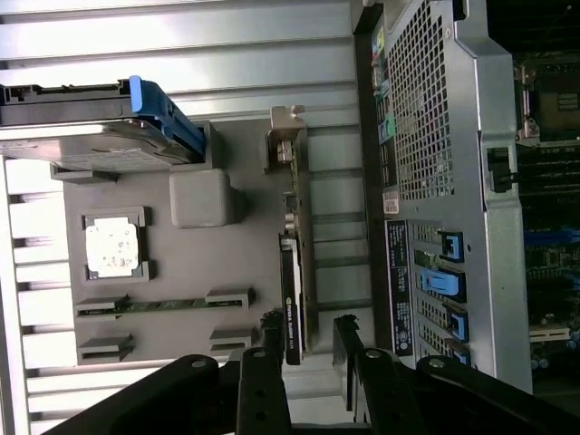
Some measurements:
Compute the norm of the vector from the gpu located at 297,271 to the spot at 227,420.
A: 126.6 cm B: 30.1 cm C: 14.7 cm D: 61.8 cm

C

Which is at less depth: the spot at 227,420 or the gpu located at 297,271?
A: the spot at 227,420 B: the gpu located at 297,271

A

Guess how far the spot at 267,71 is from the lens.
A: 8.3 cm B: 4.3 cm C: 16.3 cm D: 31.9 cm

D

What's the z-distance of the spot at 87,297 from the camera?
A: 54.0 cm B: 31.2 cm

B

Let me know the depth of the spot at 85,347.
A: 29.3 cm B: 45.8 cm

A

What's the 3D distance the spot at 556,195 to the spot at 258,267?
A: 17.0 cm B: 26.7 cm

B

